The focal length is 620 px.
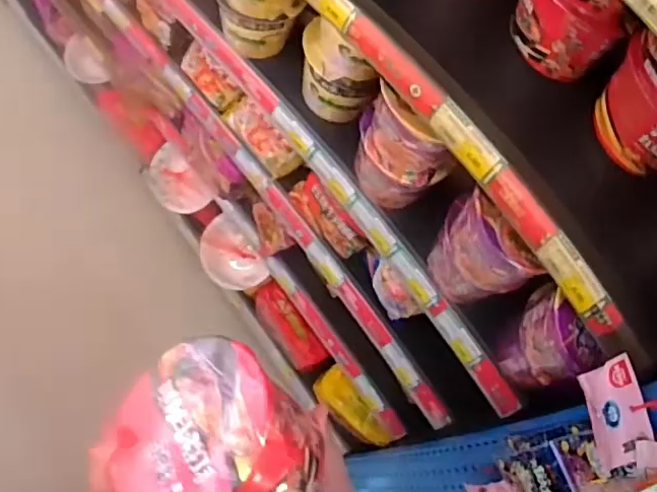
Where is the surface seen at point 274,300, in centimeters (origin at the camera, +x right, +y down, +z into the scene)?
(-11.8, 12.1, 138.0)

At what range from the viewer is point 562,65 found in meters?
0.642

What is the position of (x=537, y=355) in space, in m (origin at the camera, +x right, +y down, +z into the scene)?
(0.252, 0.126, 0.696)

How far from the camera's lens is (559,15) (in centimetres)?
57.9

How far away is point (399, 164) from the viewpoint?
0.760m

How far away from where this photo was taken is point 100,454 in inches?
15.90

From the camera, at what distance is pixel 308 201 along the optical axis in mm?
1053

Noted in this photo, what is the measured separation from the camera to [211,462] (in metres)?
0.370

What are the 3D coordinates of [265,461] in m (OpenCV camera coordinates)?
(-0.032, 0.131, 0.366)

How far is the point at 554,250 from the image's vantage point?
602 mm

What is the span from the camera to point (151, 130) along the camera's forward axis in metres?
1.355

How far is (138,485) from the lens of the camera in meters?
0.384
